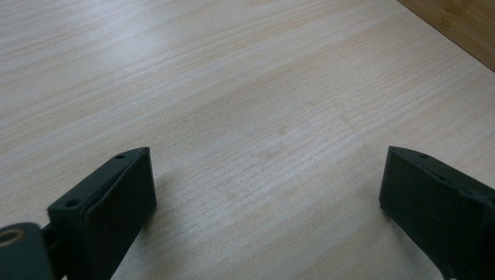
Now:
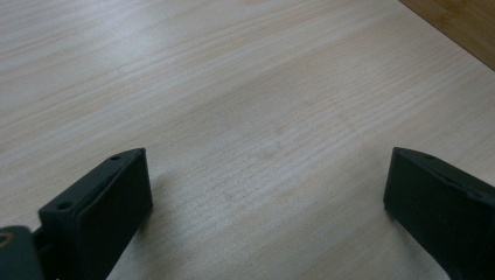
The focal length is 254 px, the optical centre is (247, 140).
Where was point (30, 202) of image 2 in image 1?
[35, 200]
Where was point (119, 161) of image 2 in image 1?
[124, 160]
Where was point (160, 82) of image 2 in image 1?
[164, 82]
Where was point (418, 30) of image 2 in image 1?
[419, 32]
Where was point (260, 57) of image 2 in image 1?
[263, 58]
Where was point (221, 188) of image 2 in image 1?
[224, 187]
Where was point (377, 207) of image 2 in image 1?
[379, 206]
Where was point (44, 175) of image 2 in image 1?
[49, 173]
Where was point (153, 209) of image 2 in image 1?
[157, 207]
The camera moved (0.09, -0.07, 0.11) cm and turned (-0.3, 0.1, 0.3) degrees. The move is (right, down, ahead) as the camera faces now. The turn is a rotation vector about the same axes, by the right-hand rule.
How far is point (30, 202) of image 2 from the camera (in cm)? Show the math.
In image 1: (35, 200)
Lens distortion: small
Corrected for the turn = (35, 200) rotated by (0.3, -0.1, -0.3) degrees = (35, 200)
Parallax in x = 35 − 30 = 5 px, too small to triangulate
Depth ≈ 9.7 cm
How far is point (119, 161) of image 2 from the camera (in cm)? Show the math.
In image 1: (124, 160)
Lens distortion: small
Corrected for the turn = (124, 160) rotated by (0.3, -0.1, -0.3) degrees = (124, 159)
Parallax in x = 124 − 119 = 5 px, too small to triangulate
Depth ≈ 7.1 cm
